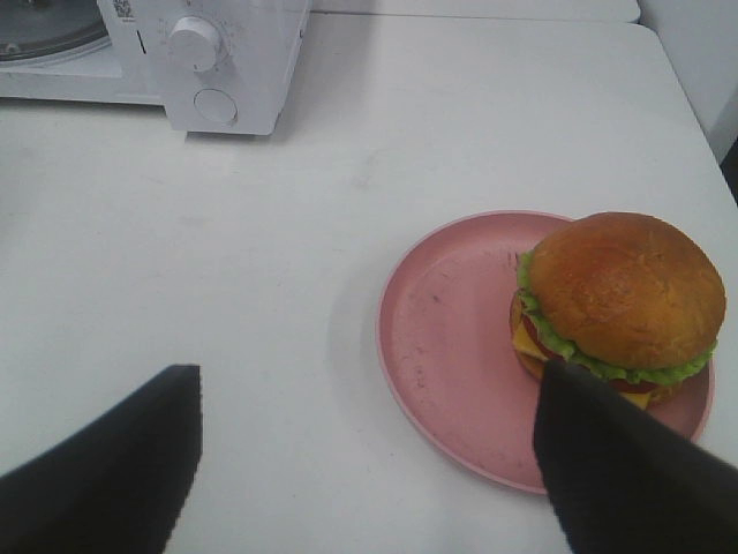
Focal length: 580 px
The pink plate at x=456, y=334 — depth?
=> 397 mm
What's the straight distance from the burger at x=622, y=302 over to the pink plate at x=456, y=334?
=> 126 mm
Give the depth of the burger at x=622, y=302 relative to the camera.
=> 296 mm
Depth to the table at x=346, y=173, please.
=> 510 mm
